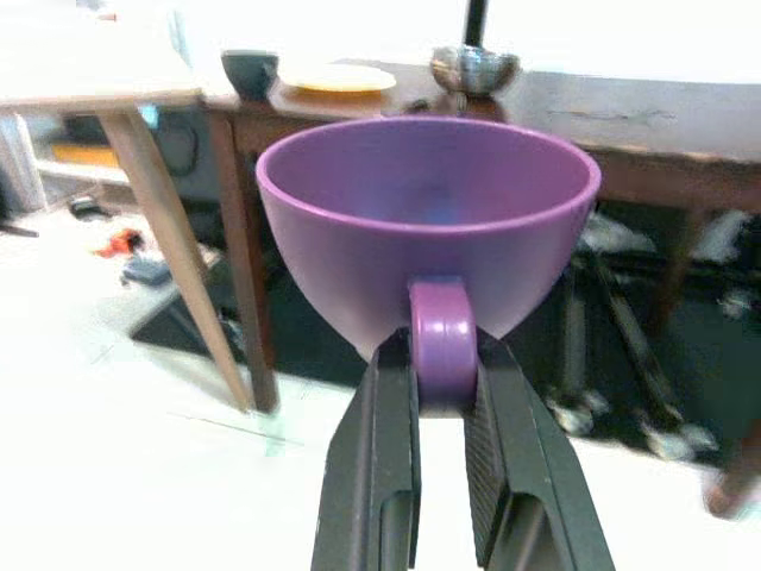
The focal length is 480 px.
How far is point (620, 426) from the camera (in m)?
0.96
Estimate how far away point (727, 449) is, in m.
0.93
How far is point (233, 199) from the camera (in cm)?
77.7
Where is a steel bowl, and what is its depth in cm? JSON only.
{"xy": [469, 70], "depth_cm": 77.3}
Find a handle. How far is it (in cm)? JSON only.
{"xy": [445, 357], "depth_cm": 8.7}
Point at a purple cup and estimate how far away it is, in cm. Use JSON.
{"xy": [423, 207], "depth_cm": 19.1}
